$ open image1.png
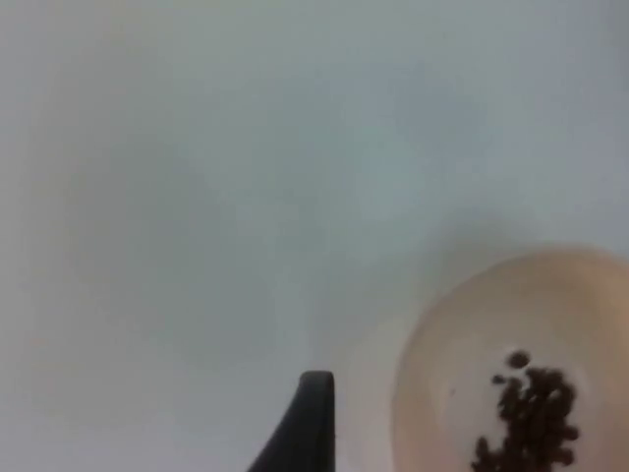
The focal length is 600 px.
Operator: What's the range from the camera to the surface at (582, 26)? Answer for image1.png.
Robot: 13.5 in from the camera.
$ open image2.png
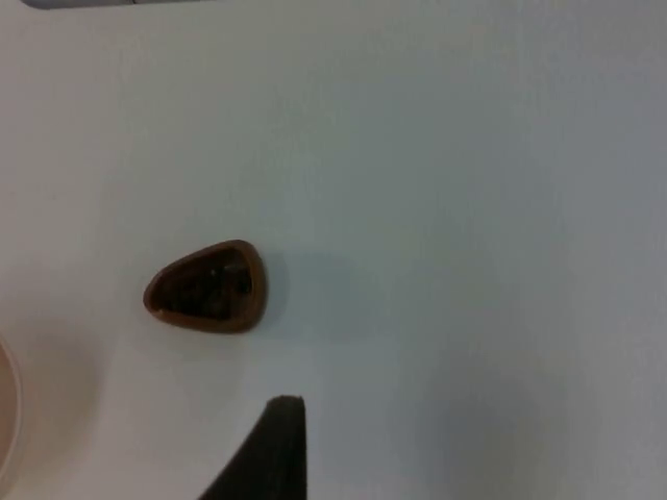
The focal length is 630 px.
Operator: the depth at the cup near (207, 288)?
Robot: Maybe 19.7 in.
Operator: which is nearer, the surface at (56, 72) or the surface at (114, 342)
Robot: The surface at (114, 342) is closer.
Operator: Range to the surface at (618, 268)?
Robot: It's roughly 18.6 in from the lens.
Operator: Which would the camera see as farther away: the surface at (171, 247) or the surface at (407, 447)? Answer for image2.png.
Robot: The surface at (171, 247) is the farther one.
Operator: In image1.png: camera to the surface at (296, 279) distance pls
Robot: 12.5 in from the camera.
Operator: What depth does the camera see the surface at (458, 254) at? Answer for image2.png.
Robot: 19.4 in, roughly.
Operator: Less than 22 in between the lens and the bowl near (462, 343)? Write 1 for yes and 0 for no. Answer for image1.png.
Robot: 1
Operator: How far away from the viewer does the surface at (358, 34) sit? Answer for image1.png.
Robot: 13.3 in from the camera.
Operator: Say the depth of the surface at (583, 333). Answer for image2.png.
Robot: Its depth is about 17.9 in.
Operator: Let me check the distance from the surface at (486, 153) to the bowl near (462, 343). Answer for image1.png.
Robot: Roughly 4.1 in in a straight line.
